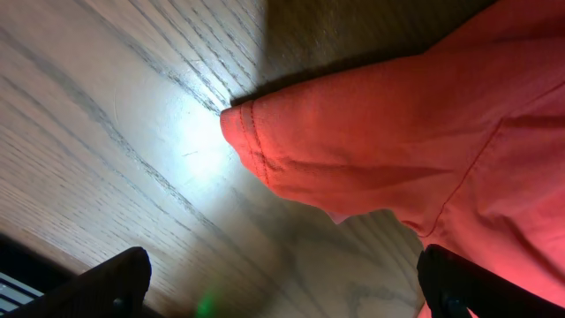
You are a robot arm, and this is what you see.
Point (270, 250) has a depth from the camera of 216 millimetres.
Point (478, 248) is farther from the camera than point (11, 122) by 31 millimetres.
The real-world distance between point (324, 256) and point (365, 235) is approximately 35 millimetres.
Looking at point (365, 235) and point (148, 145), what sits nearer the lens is point (148, 145).
